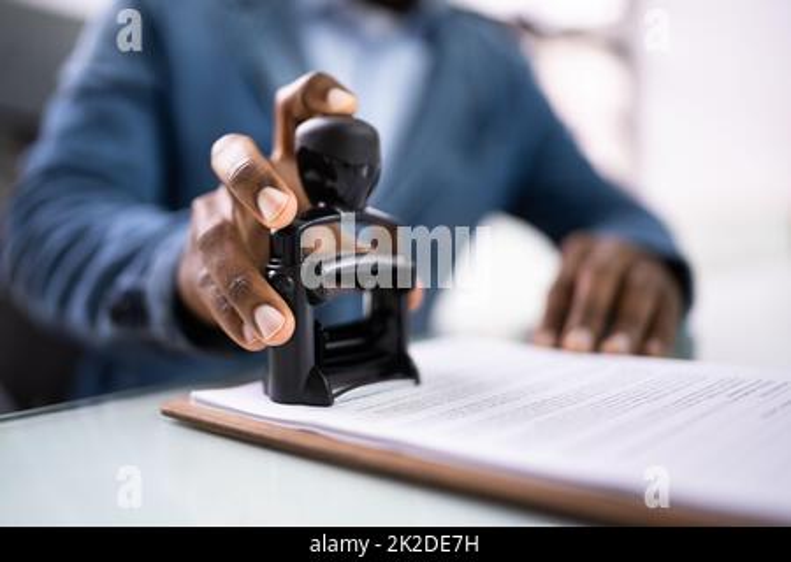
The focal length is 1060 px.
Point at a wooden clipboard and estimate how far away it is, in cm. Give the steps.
Position in the image: (452, 471)
Edges: (162, 408), (769, 524)
Apparent size = sqrt((769 - 162)^2 + (524 - 408)^2) = 618 px
Real size: about 22.0 cm
Depth = focal length * real size / apparent size = 1060 * 22.0 / 618 = 37.7 cm
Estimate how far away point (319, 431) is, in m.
0.418
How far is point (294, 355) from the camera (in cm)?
44.3
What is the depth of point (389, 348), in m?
0.488
